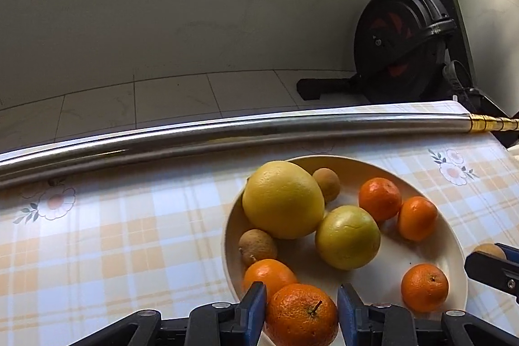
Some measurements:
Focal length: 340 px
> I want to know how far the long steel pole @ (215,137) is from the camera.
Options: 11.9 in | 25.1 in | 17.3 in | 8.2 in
11.9 in
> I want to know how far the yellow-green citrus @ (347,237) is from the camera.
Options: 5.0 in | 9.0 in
9.0 in
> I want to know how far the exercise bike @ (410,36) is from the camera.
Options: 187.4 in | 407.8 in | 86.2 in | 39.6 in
39.6 in
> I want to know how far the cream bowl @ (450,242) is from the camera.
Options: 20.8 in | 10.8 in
10.8 in
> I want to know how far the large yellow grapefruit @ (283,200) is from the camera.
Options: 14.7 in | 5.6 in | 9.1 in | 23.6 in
9.1 in
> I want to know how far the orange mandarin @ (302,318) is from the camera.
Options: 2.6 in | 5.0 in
5.0 in
